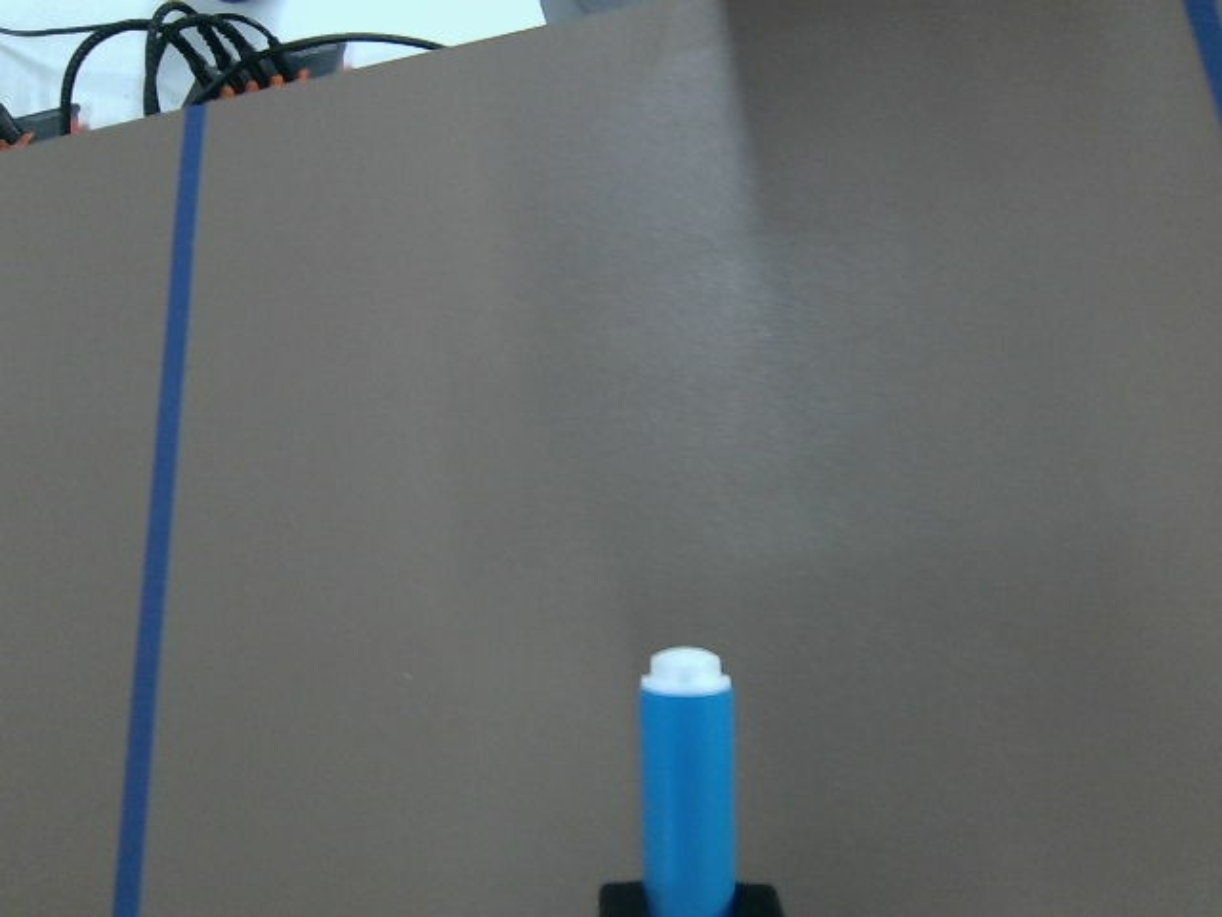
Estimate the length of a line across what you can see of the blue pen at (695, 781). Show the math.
Real size ≈ 1.4 cm
Edge pixels: (642, 783), (732, 781)
Apparent size = √((732 − 642)² + (783 − 781)²) = 90 px
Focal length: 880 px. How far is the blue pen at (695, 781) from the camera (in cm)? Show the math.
Depth = focal length × real size / apparent size = 880 × 1.4 / 90 = 13.7 cm
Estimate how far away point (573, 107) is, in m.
0.384
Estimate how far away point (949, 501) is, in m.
0.298
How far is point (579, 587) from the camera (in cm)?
31.5
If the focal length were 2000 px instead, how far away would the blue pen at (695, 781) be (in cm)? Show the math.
Depth = focal length × real size / apparent size = 2000 × 1.4 / 90 = 31.1 cm
